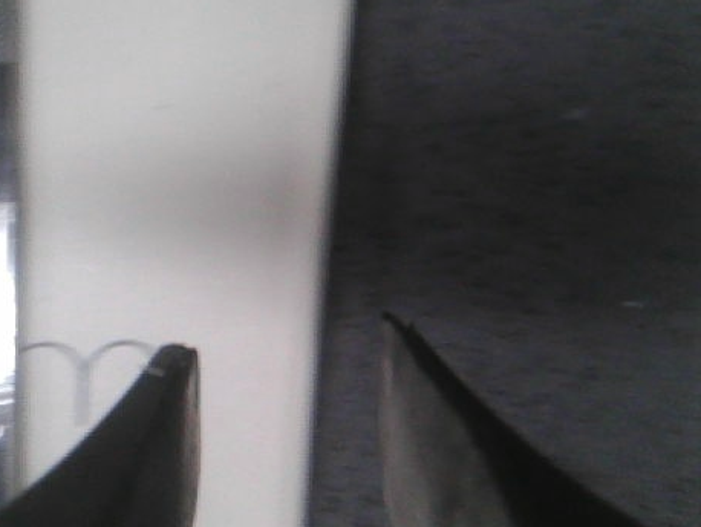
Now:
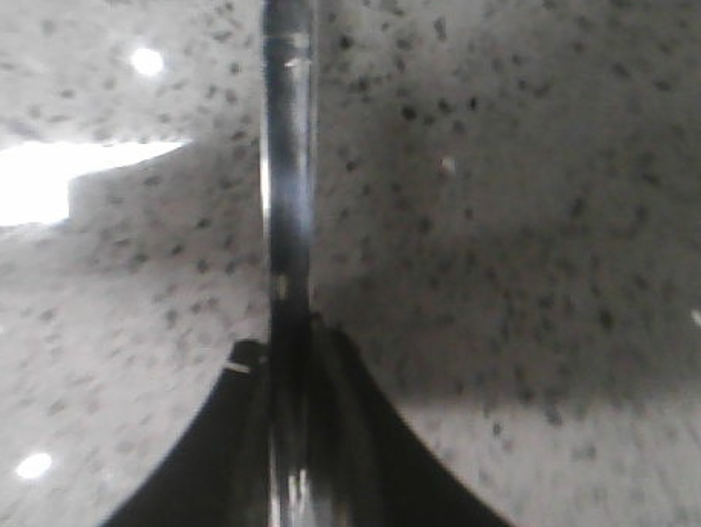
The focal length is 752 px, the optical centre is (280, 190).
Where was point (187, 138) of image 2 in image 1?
out of view
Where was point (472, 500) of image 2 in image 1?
on the gripper
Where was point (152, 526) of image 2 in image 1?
on the gripper
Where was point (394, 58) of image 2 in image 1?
out of view
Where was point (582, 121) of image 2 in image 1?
out of view
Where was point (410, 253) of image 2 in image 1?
out of view
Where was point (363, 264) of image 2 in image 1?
out of view
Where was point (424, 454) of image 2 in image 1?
on the gripper
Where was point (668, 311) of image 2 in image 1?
out of view
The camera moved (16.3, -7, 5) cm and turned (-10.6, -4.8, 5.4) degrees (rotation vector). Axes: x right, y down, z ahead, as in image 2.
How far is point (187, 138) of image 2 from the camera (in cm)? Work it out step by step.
Match in image 1: out of view, so can't triangulate
Estimated depth ≈ 12.0 cm
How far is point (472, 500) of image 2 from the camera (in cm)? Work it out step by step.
Match in image 1: it moves with the camera, so can't triangulate
Estimated depth ≈ 7.2 cm
